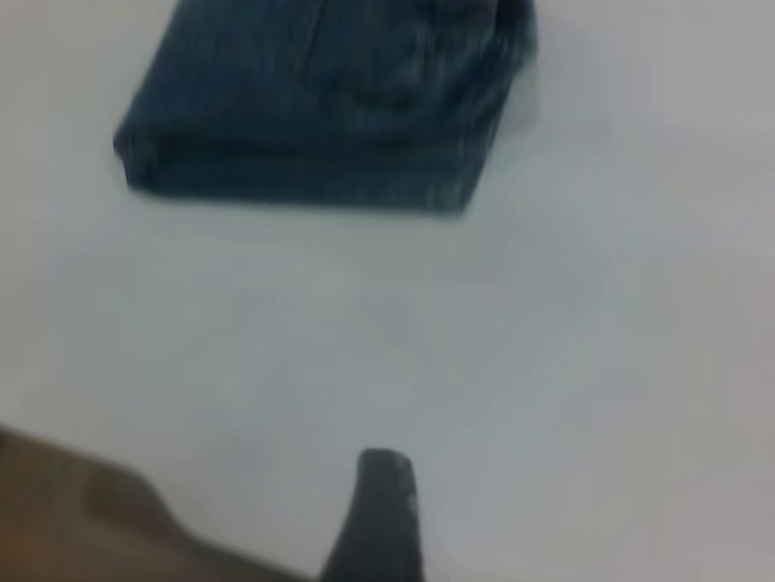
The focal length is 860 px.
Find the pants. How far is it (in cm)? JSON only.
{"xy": [321, 71], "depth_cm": 60.4}
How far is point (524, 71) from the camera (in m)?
0.598
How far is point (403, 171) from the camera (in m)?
0.575
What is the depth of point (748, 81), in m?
0.567
